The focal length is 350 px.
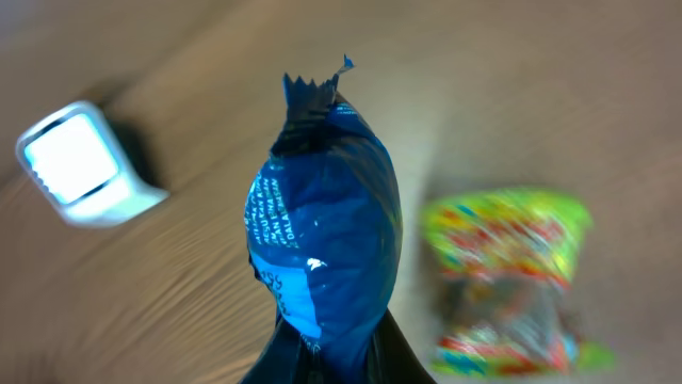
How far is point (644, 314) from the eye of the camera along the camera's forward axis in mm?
293

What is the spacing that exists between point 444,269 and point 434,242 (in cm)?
2.8

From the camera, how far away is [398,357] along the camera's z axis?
0.206ft

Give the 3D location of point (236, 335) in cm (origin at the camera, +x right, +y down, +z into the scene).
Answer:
(-11.8, 16.8, 39.8)

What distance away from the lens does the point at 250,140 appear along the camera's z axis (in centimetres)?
39.9

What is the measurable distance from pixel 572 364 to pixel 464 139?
22.3cm

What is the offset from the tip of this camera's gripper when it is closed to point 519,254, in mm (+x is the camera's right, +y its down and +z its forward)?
(162, 22, 212)

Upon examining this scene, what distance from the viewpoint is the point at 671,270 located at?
0.948 feet

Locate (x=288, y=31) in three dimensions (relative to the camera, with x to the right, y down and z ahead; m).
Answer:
(-0.056, -0.180, 0.391)

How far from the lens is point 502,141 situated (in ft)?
1.075

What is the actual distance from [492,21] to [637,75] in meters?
0.133

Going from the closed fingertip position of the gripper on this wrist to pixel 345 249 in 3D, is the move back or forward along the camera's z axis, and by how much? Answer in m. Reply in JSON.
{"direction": "back", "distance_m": 0.032}

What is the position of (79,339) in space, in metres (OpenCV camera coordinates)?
(-0.349, 0.201, 0.461)

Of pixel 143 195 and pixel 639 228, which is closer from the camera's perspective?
pixel 639 228

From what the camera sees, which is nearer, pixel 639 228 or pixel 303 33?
pixel 639 228

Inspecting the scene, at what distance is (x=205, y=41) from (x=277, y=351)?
441mm

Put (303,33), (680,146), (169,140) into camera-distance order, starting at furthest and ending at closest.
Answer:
(169,140) → (303,33) → (680,146)

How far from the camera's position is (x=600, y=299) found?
0.302 metres

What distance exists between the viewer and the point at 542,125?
0.319m

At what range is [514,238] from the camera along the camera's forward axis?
1.017 ft

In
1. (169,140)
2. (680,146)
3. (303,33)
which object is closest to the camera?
(680,146)

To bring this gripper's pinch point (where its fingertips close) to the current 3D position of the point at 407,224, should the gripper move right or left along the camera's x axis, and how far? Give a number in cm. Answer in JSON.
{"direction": "right", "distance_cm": 7.0}

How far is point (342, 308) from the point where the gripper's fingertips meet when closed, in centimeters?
3.3

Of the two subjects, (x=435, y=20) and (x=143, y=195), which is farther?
(x=143, y=195)

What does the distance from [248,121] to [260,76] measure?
5.3 cm

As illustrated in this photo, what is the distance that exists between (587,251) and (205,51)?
45.9 centimetres

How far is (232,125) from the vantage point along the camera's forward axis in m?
0.407
